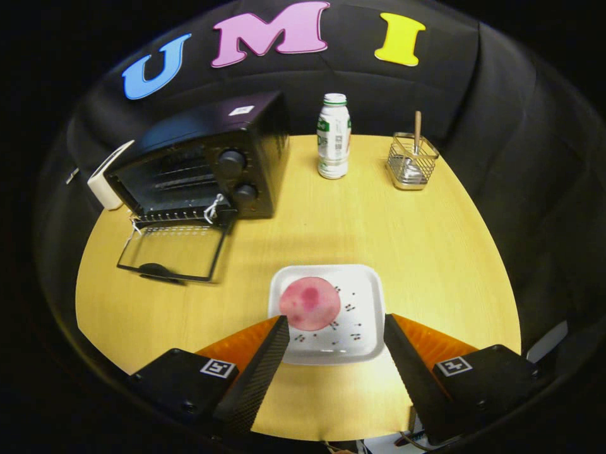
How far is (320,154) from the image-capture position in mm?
397

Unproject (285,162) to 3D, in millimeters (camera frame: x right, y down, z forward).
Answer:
(-44, -166, 451)

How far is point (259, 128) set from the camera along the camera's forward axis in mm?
242

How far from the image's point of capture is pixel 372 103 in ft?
1.88

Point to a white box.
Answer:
[104, 193]

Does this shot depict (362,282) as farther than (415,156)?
No

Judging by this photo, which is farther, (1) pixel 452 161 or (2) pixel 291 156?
(1) pixel 452 161

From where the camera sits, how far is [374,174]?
426 mm

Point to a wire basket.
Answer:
(412, 162)

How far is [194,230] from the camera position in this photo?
37.7 cm

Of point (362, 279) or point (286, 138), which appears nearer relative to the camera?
point (362, 279)

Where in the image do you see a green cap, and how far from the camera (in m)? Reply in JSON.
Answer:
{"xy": [335, 99], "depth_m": 0.287}

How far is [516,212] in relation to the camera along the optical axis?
464 mm

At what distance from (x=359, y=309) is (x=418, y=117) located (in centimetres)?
45.2

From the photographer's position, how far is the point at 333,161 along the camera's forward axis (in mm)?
391

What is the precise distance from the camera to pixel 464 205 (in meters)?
0.34

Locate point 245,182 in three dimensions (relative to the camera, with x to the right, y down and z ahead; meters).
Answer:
(-0.085, -0.074, 0.291)

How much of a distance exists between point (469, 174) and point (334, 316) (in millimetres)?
892

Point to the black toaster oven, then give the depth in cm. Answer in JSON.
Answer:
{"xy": [207, 157], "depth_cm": 24.7}

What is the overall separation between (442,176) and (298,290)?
439mm

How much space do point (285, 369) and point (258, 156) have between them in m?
0.33

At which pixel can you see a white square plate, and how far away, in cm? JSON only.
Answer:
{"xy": [359, 296], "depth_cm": 26.5}
